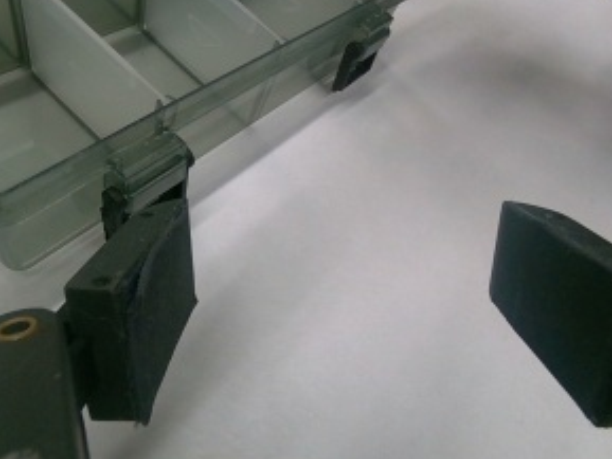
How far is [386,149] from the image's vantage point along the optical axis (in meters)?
0.203

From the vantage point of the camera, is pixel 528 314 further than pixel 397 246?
No

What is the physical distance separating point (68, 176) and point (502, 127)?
0.217 metres

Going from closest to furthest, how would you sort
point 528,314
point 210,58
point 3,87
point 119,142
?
1. point 528,314
2. point 119,142
3. point 3,87
4. point 210,58

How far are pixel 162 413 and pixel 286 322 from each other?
0.045 meters

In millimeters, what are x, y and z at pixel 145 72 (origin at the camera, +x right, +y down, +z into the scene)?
(-62, -60, 175)

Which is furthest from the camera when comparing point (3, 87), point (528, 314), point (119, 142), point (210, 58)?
point (210, 58)

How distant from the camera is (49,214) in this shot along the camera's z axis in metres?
0.110

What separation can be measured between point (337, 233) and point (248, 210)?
0.112 ft

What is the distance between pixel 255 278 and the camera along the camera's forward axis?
15.0cm

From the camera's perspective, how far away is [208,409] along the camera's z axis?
0.126 meters

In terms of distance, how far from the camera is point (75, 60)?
13.2 cm

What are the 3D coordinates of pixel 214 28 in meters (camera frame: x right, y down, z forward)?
(-0.032, -0.071, 0.159)

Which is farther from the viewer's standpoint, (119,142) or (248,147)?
(248,147)

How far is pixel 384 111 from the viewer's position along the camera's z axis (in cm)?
21.5

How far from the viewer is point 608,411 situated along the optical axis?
6.3 centimetres

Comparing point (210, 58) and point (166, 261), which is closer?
point (166, 261)

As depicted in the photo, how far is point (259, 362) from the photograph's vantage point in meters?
0.137

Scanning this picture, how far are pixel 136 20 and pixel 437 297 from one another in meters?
0.160

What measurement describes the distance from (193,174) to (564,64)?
27.3 cm

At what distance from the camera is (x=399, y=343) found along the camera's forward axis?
158mm

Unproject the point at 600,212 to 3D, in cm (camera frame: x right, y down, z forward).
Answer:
(15.3, -0.9, 24.0)

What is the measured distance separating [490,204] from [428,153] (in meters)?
0.036
